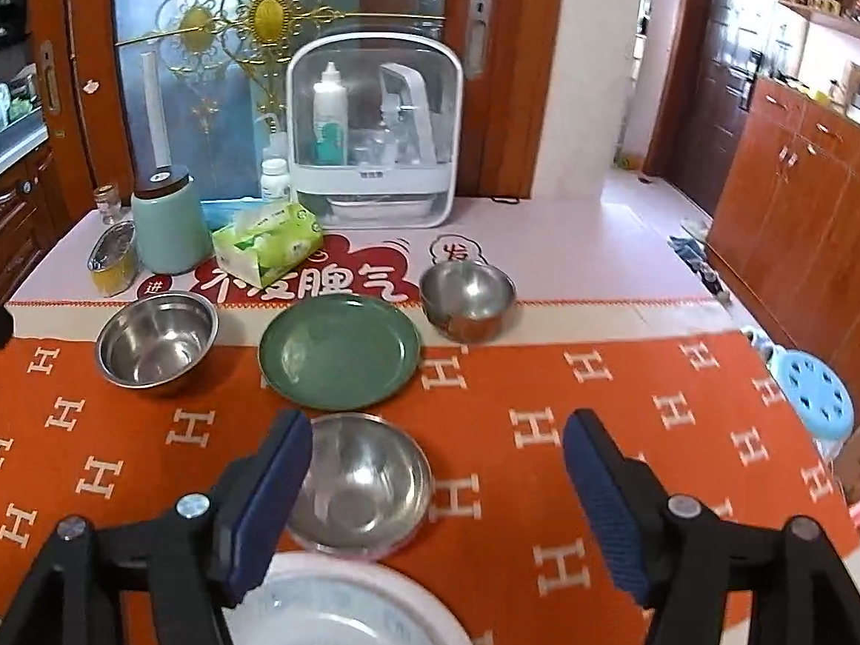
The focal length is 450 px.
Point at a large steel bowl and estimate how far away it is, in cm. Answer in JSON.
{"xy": [158, 341], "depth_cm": 46.5}
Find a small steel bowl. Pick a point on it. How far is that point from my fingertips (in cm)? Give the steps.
Where the fingertips would meet: pixel (441, 420), depth: about 12.9 cm
Small steel bowl: pixel (467, 295), depth: about 54.2 cm
Forward = object depth - fingertip depth = 54.2 - 12.9 = 41.3 cm
Right of the fingertips: about 3.5 cm
Down from the fingertips: about -3.7 cm
Total distance = sqrt(forward^2 + right^2 + down^2) = sqrt(41.3^2 + 3.5^2 + (-3.7)^2) = 41.6 cm
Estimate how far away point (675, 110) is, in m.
2.803
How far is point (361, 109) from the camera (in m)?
0.631
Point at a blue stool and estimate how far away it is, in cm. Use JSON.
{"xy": [814, 389], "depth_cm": 85.8}
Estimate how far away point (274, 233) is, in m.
0.579
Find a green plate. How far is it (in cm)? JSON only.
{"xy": [339, 352], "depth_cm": 49.3}
